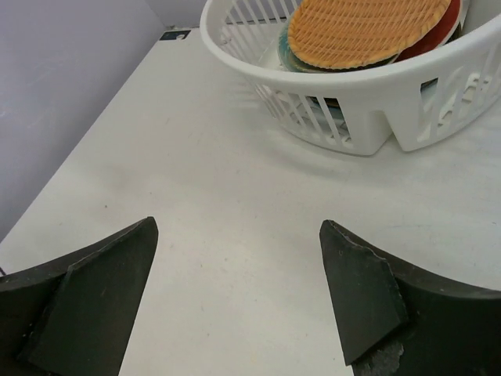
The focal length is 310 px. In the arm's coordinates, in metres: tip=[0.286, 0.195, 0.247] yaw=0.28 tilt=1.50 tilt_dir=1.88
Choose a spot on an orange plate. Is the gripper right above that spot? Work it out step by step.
Orange plate: at (368, 27)
Where the gripper would land: (334, 320)
Offset right in the picture: about 0.104 m
Offset up in the picture: about 0.264 m
Picture right, in the arm's axes = (cos(yaw), sin(yaw)) = (cos(0.28), sin(0.28)) = (0.961, 0.276)
Picture up, in the arm's axes = (-sin(yaw), cos(yaw)) = (-0.276, 0.961)
Move = offset right * picture right + offset up * picture up = 0.104 * (0.961, 0.276) + 0.264 * (-0.276, 0.961) = (0.027, 0.282) m
Goal = tip + move = (0.286, 0.195) + (0.027, 0.282) = (0.313, 0.477) m
Distance to move = sqrt(0.027^2 + 0.282^2) = 0.283 m
Lined up (within 0.02 m)? 0.283 >= 0.02, so no
